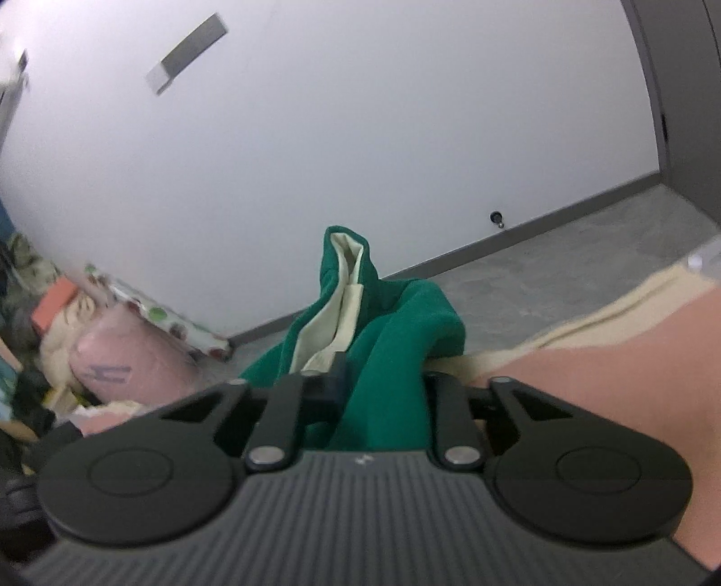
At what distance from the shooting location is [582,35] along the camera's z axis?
2.243 ft

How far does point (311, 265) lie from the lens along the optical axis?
1.223 meters

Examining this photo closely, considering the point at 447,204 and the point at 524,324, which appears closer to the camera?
the point at 524,324

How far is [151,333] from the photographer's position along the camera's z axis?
125.0cm

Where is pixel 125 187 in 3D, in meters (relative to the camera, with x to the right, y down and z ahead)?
(-0.985, -0.396, 1.056)

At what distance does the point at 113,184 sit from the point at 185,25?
0.708 meters

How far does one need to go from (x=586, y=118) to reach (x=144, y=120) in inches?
60.62

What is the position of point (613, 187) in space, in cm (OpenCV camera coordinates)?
(90.2, -36.0, 94.8)

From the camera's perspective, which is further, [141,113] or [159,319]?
[159,319]

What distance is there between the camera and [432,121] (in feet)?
2.986

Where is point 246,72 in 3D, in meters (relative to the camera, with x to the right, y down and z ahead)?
(-0.374, -0.657, 0.836)

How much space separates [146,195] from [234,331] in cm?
72.6

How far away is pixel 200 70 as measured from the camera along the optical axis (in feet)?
2.696

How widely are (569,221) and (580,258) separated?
0.207 m

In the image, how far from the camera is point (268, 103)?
0.896 m

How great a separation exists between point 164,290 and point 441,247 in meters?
1.217

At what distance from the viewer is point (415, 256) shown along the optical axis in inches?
46.52

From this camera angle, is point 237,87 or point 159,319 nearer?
point 237,87

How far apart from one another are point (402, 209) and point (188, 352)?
118.3cm

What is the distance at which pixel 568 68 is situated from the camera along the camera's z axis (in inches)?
29.83

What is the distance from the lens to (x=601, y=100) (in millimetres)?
790
